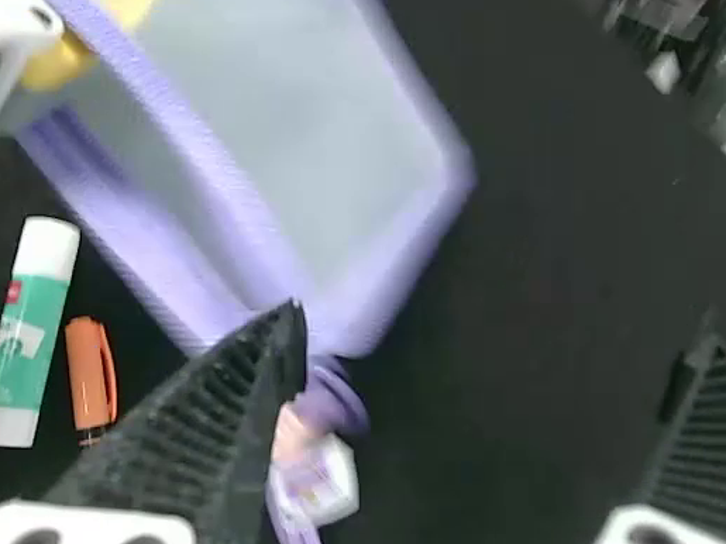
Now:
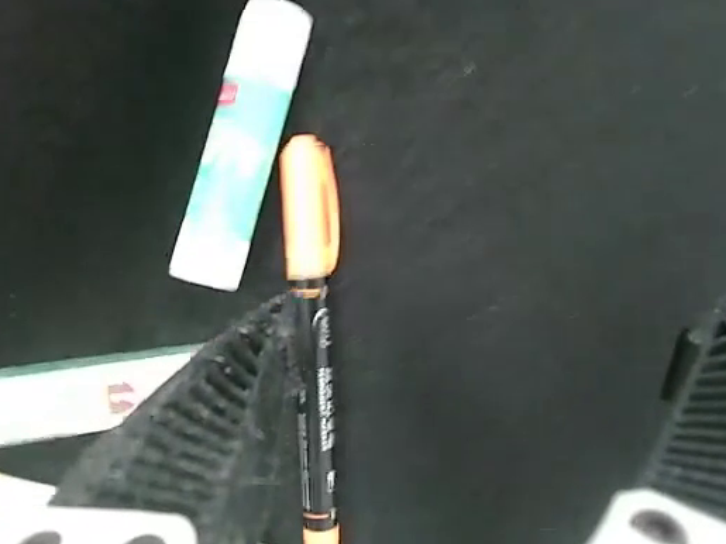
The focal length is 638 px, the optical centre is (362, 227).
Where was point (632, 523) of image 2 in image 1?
on the gripper
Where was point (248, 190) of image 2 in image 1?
[35, 365]
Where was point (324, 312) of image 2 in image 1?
hidden
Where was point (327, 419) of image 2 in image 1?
hidden
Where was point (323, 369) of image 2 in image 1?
hidden
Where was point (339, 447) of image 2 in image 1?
out of view
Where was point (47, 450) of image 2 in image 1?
out of view
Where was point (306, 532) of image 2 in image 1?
out of view
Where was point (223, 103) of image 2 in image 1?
[10, 300]
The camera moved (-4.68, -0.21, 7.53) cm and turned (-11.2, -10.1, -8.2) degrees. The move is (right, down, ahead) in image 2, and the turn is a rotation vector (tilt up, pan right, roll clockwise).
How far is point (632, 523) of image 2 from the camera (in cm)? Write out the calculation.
Same point in image 1: it moves with the camera, so can't triangulate
Estimated depth ≈ 7.3 cm
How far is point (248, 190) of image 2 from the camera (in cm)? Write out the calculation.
Same point in image 1: (35, 365)
Lens distortion: small
With the camera's turn undone = (35, 365) rotated by (11.2, 10.1, 8.2) degrees = (164, 197)
Shift in x = 164 - 248 = -84 px
Pixels from centre = 164 - 362 = -198 px
Depth = (focal length × move right - pixels from centre × move ahead) / shift = (638 × (-4.68) - (-198) × 7.53) / (-84) = (-2985.84 - (-1490.94)) / (-84) = -1494.9 / (-84) = 17.8 cm
